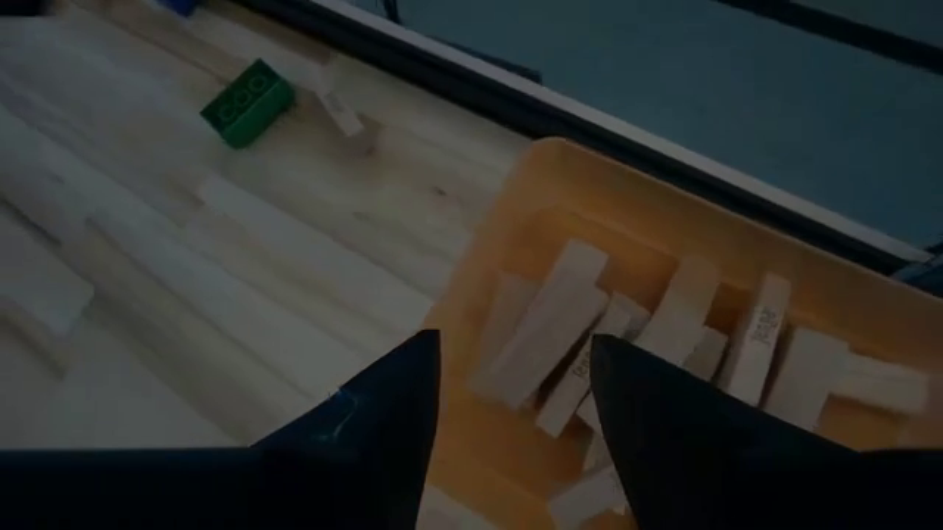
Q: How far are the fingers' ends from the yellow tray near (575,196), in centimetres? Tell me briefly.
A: 21.5 centimetres from the fingertips.
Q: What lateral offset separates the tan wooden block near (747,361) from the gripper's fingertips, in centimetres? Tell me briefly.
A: Looks like 12.5 centimetres right.
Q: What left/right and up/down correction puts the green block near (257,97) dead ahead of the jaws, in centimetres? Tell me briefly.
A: 17.6 centimetres left and 5.0 centimetres up should do it.
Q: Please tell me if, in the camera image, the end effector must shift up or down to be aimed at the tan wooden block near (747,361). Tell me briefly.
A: Down, as the camera sees it.
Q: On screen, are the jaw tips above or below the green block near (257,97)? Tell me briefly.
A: The jaw tips appear below the green block near (257,97) in the shot.
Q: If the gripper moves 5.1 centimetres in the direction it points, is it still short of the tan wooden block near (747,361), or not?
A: yes
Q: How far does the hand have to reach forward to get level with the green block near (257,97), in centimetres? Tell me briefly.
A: The green block near (257,97): 28.3 centimetres.
